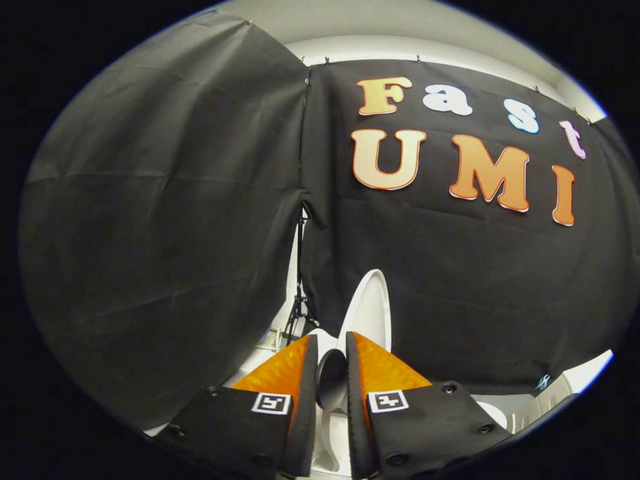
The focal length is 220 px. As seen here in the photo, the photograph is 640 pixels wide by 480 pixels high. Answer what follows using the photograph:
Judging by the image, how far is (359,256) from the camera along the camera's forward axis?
1085 mm

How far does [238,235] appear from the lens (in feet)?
2.618

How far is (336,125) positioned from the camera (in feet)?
3.476

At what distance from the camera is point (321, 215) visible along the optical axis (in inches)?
45.85

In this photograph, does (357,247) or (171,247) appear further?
(357,247)

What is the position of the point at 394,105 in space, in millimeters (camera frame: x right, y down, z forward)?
(367, -806, 879)

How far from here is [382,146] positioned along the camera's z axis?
36.94 inches

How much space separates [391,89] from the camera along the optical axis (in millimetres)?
871

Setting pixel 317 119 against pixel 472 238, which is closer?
pixel 472 238

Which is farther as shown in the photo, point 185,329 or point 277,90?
point 277,90

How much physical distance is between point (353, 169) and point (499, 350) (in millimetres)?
1382

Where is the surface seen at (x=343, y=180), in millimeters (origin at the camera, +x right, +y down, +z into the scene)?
(118, -353, 1083)

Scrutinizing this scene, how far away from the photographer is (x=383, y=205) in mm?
976

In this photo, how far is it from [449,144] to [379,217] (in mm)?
532

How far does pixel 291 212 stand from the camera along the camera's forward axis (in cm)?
109.8

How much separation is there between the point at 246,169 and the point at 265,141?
202 millimetres

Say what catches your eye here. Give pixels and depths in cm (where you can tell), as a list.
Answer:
- dark knob (332,380)
- white toilet lid (370,307)
- black cloth wall (167,233): 52.0 cm

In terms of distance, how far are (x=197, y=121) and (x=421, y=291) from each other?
4.013 feet
